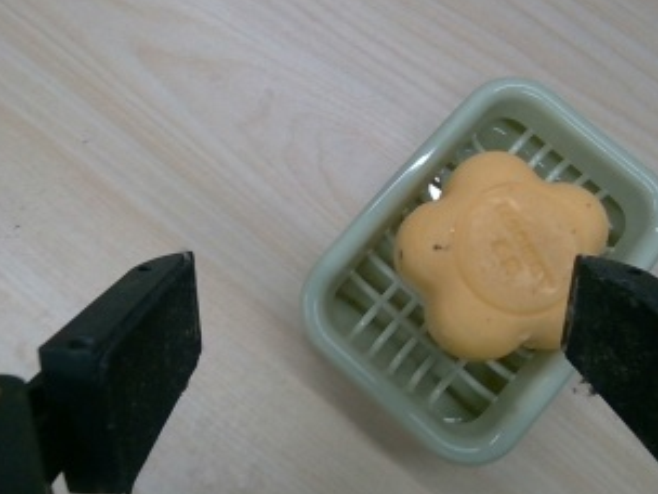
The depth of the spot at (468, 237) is 0.133 metres.
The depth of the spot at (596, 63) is 0.206 metres.
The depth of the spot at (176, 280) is 0.088 metres.
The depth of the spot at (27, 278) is 0.188 metres.
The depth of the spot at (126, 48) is 0.207 metres.
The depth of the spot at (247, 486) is 0.174 metres.
